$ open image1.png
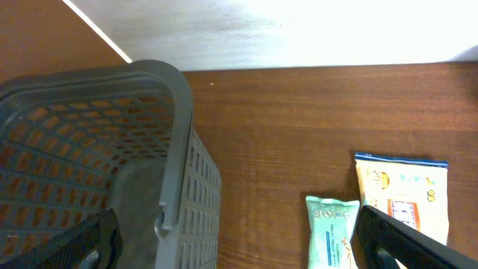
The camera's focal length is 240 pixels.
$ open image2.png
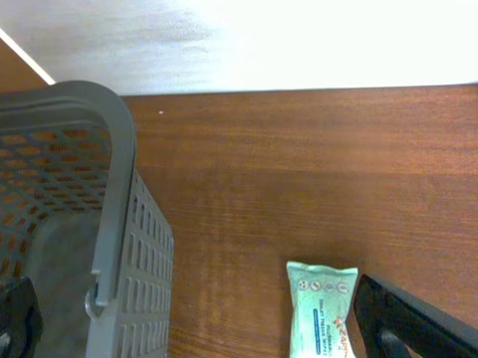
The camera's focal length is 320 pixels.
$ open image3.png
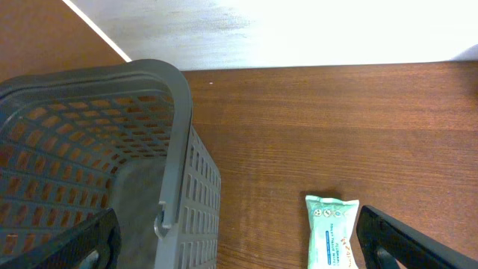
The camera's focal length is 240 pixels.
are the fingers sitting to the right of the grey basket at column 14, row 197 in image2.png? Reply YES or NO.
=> YES
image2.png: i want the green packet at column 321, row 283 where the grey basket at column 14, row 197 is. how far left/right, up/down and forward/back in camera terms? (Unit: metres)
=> 0.415 meters to the left, 0.103 meters up, 0.062 meters forward
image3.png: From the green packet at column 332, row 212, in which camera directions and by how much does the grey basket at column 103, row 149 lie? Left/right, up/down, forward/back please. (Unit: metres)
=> 0.413 meters to the left, 0.099 meters up, 0.065 meters forward
